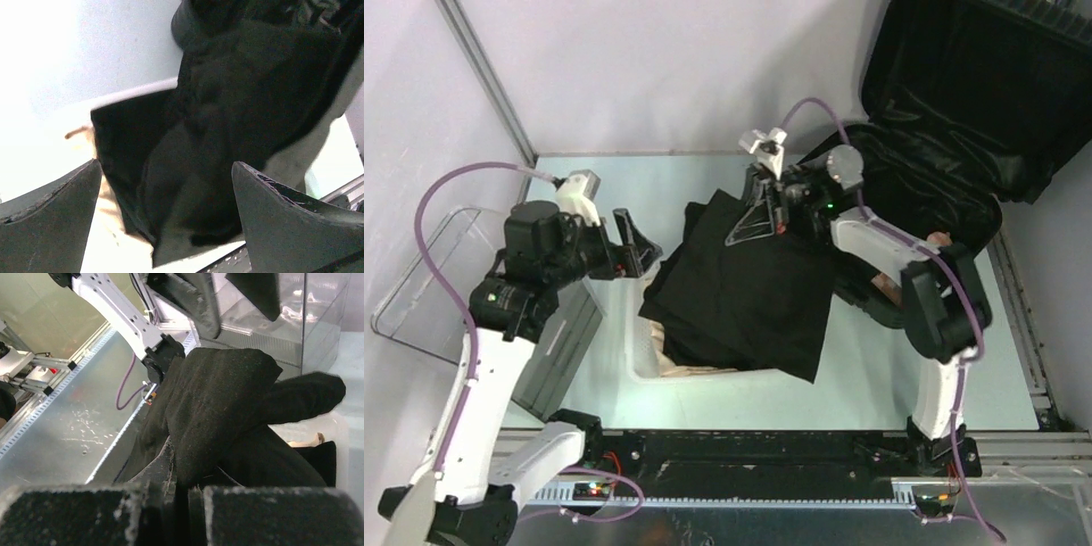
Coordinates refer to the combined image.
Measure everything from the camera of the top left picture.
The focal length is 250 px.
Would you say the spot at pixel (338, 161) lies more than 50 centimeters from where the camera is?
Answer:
yes
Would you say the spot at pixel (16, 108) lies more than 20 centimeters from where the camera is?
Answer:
yes
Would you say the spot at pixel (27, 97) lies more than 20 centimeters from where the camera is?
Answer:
yes
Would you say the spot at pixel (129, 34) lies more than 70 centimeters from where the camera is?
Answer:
no
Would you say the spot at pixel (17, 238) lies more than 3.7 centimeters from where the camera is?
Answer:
yes
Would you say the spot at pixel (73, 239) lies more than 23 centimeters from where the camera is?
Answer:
no
